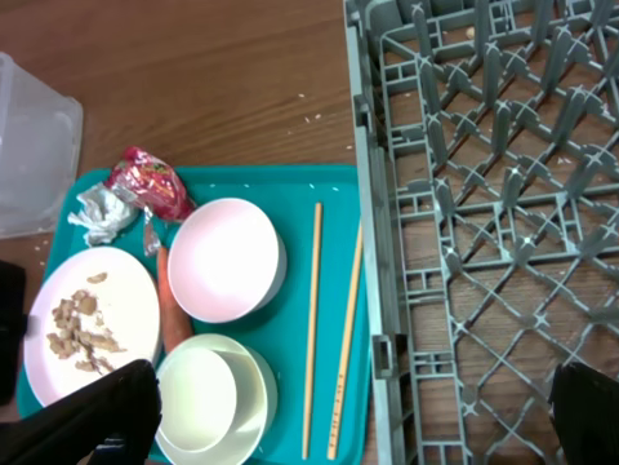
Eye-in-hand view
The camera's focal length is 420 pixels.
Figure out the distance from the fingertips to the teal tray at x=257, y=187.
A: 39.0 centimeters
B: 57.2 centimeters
A: 39.0 centimeters
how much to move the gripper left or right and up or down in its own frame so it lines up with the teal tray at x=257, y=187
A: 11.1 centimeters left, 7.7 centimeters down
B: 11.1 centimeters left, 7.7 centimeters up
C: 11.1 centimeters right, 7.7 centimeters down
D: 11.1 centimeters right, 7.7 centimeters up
A: 11.1 centimeters left, 7.7 centimeters down
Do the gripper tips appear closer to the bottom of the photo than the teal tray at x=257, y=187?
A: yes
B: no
A: yes
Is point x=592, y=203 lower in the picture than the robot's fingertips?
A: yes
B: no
B: no
